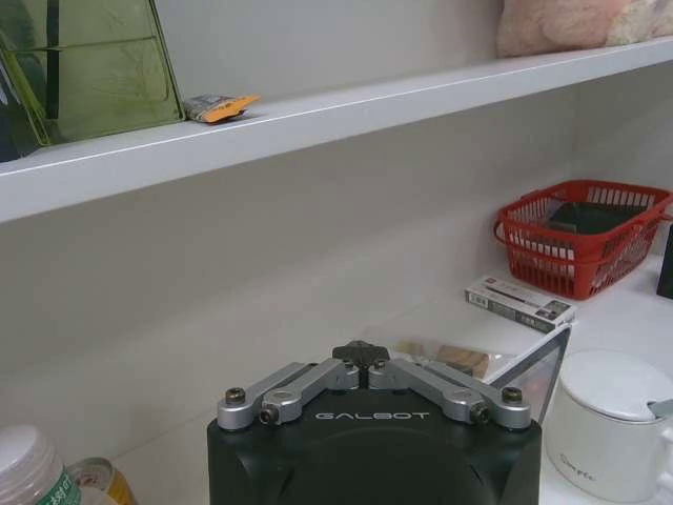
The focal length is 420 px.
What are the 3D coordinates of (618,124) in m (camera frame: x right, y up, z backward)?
(0.473, 0.226, -0.693)

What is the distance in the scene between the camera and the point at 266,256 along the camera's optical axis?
49.8 cm

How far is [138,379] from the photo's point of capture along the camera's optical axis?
0.46 m

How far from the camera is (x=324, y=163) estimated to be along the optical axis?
50.3cm

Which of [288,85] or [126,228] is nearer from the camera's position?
[126,228]

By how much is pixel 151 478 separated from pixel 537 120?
75.5 centimetres

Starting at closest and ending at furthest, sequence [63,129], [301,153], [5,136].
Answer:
[5,136], [63,129], [301,153]

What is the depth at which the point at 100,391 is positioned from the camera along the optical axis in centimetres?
43.8

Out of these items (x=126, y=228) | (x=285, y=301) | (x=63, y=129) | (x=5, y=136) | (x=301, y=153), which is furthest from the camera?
(x=285, y=301)

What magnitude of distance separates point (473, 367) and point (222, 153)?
419 mm

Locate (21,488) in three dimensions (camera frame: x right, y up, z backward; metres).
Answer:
(-0.171, -0.124, -0.222)

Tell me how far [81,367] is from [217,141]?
35.0cm

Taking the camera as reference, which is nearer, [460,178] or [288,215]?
[288,215]

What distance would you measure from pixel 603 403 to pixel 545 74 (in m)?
0.26

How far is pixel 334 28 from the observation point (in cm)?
45.9

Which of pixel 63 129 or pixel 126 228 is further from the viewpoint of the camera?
pixel 126 228

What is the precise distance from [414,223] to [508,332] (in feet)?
0.66

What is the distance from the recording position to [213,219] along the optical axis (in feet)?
1.48

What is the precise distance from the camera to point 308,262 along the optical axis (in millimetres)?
532

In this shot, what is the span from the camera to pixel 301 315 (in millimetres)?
549

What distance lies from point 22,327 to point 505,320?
58.1cm

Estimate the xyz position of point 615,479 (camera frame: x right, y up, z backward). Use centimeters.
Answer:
(22.7, -18.1, -33.7)

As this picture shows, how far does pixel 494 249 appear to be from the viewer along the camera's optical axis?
2.395ft
